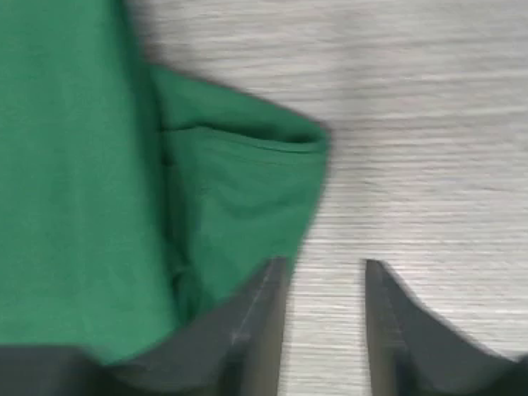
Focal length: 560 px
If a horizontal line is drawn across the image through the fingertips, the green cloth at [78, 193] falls above it.
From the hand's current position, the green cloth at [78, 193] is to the left.
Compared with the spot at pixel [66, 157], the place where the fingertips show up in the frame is lower.
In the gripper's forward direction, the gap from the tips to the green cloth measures 75mm.
